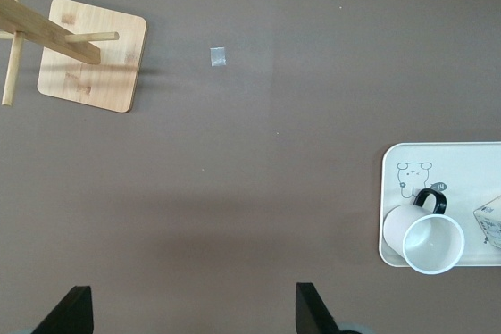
How wide is the cup from the gripper's point of view in cm? Digits only.
9.3
Estimate how far from the lens the cup is. (Unit: cm) Digits only.
59.4
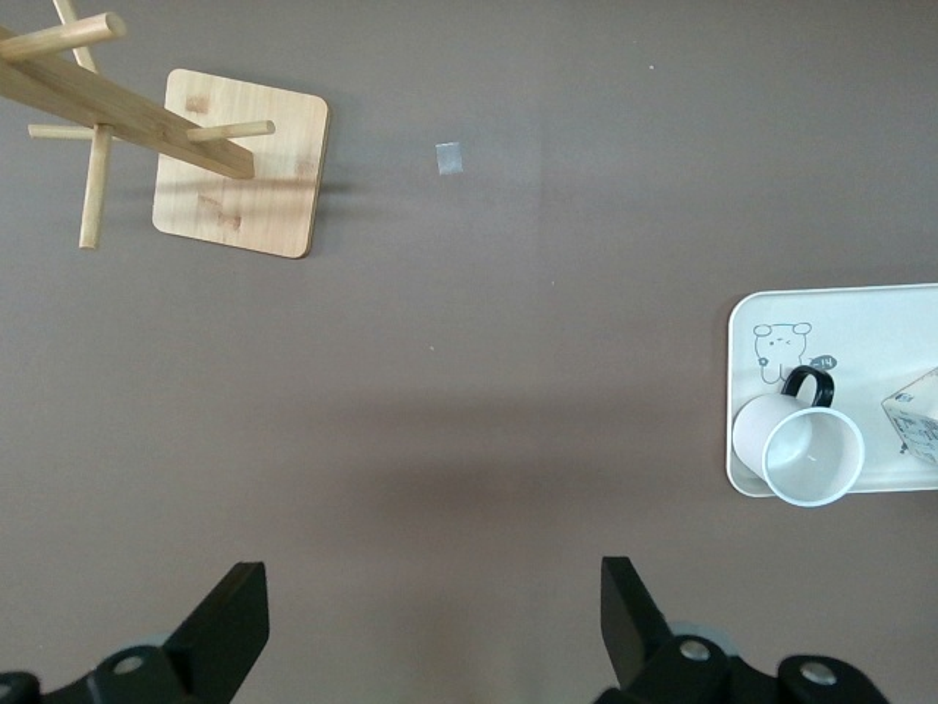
Estimate how far from the lens the cup is. (Unit: cm) Digits only.
59.4
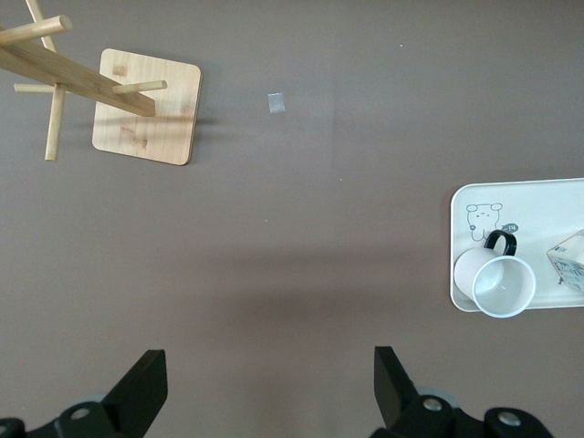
Estimate how far from the lens the cup is. (Unit: cm) Digits only.
59.8
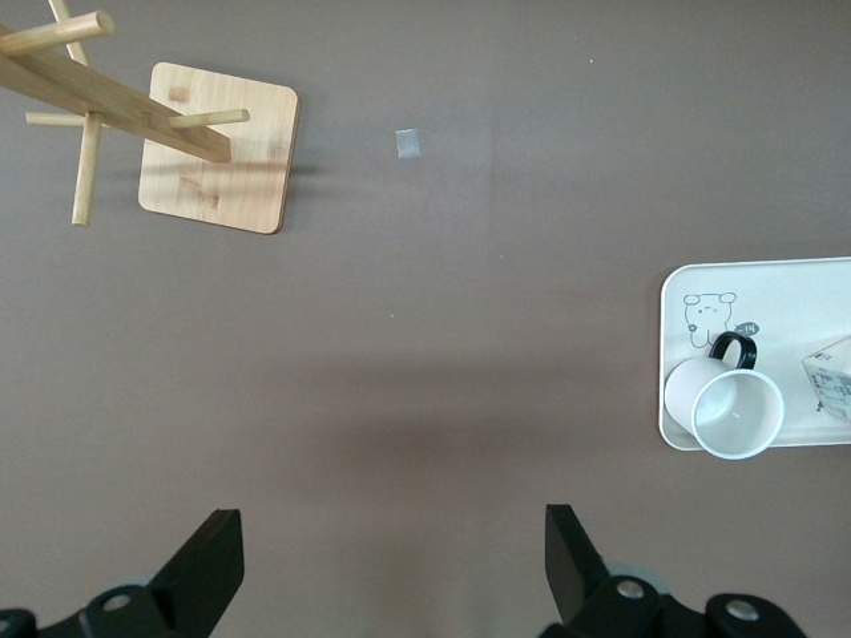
Estimate how far from the lens the white tray is. (Unit: cm) Digits only.
58.8
